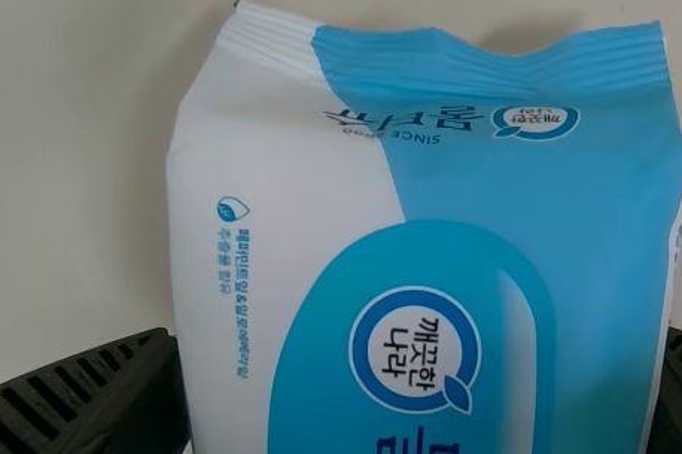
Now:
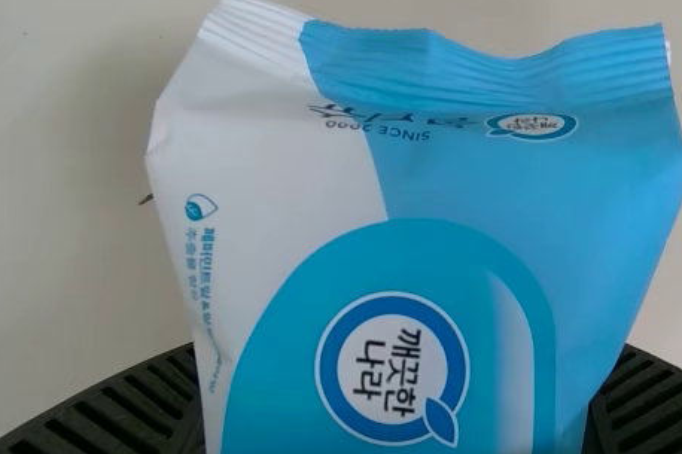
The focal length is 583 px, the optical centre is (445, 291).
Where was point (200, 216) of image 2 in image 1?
moved
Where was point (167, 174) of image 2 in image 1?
moved
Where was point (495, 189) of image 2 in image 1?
moved
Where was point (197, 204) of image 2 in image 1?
moved
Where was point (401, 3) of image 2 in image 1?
out of view
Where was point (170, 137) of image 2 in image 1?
moved
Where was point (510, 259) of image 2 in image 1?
moved
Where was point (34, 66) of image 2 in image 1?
out of view
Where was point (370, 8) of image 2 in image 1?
out of view
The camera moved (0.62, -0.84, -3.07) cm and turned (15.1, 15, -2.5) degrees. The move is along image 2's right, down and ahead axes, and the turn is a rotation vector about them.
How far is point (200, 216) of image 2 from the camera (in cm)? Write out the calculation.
Match in image 1: it moved, so can't triangulate
Estimated depth ≈ 8.1 cm
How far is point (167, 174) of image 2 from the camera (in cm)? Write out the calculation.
Match in image 1: it moved, so can't triangulate
Estimated depth ≈ 8.2 cm
